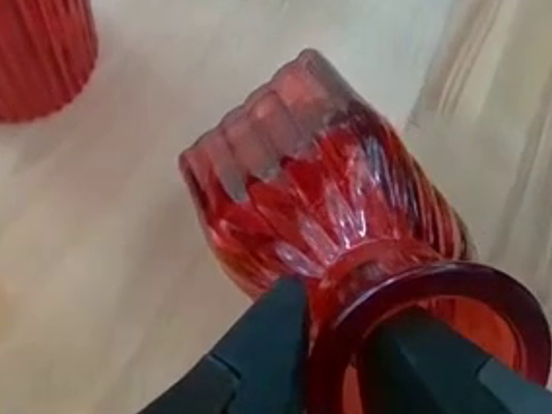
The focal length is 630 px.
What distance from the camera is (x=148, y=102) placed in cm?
22.9

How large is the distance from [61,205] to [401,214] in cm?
13.9

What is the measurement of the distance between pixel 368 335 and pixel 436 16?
20.0cm

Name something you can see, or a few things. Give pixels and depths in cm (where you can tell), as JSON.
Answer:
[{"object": "light wooden shelf", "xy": [123, 257], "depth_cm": 21.4}, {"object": "ribbed red glass vase", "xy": [325, 210]}]

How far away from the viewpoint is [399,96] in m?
0.245

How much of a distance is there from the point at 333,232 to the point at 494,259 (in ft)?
1.001

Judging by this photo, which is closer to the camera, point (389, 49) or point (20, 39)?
point (20, 39)

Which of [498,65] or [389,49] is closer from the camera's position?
[389,49]

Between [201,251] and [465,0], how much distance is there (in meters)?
0.314

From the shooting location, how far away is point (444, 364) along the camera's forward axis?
0.072m

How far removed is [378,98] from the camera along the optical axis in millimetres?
244

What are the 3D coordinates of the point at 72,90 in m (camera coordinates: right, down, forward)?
(-0.071, -0.041, 0.219)

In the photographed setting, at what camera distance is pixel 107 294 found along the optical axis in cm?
21.0

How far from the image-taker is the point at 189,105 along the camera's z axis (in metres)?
0.231

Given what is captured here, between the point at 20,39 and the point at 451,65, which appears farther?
the point at 451,65

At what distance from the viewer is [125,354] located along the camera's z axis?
0.207 meters

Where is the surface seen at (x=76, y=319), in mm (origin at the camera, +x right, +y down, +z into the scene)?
(-65, 37, 207)

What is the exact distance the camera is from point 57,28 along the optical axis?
18.2 cm
